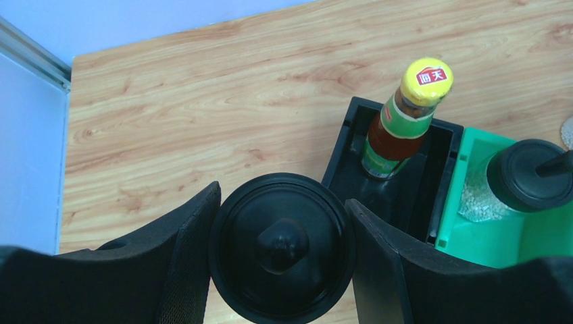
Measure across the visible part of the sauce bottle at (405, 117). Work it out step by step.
Actual size ≈ 3.9 cm
Endpoints: (384, 107), (427, 129)
Apparent size = √((427 - 384)² + (129 - 107)²) = 48 px
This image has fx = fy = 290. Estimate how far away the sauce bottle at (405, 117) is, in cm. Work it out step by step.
Depth = focal length · actual size / apparent size = 290 · 3.9 / 48 = 23.6 cm
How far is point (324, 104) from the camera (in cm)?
41.1
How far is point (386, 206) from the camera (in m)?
0.361
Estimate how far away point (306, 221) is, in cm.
10.9
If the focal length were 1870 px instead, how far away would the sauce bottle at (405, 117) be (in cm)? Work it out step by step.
Depth = focal length · actual size / apparent size = 1870 · 3.9 / 48 = 151.9 cm
